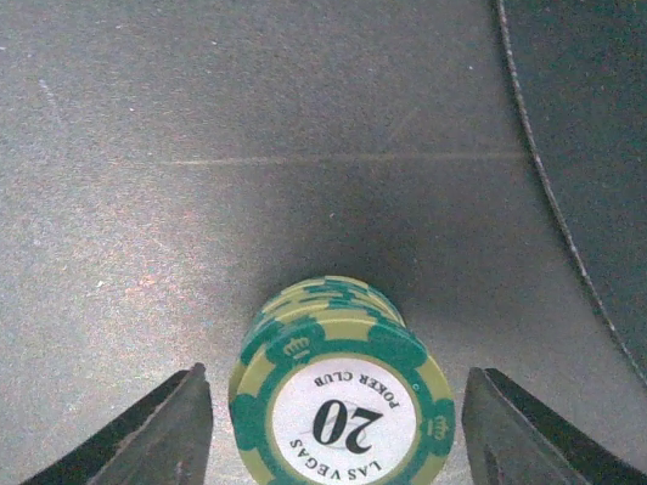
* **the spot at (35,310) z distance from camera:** 12 cm.
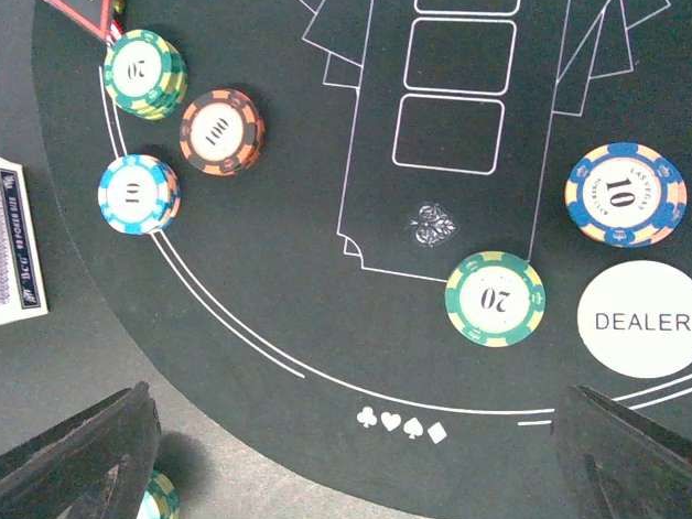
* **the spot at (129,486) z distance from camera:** 8 cm.
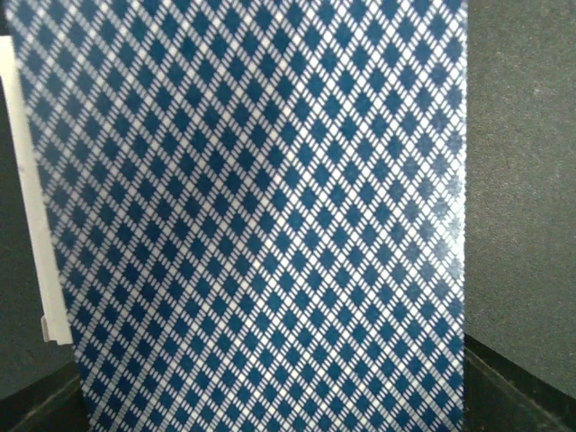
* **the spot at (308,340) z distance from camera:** 6 cm.
